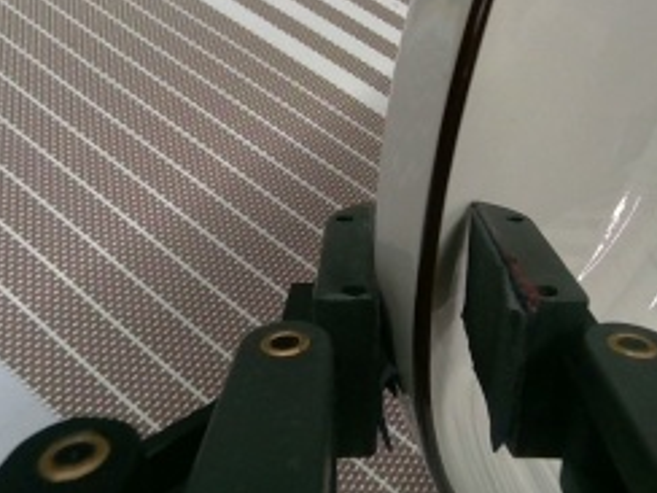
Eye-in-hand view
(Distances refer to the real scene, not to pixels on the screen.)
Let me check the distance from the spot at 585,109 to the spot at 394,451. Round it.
About 0.10 m.
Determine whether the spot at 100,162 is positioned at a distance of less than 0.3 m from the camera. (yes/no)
Yes
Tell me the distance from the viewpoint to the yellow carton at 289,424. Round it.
I can't see the yellow carton here.
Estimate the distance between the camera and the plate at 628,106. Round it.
Estimated at 0.16 m.
